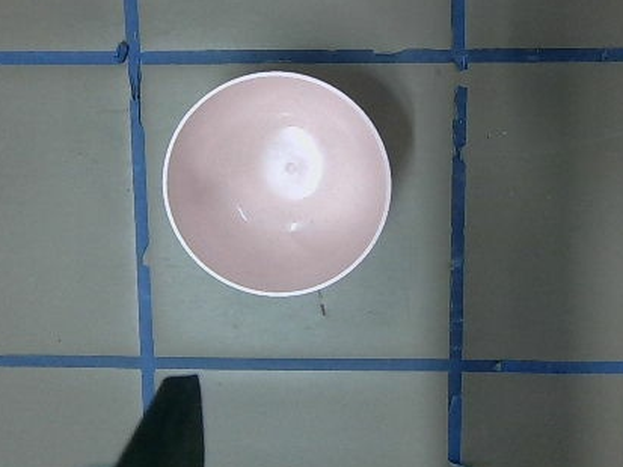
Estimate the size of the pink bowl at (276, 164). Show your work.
Real size ~ 14.9 cm
Opposite edges: (163, 183), (389, 183)
Size in the image = 389 - 163 = 226 px
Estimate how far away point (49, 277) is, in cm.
54.2
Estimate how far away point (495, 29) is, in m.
0.506
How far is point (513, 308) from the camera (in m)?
0.533
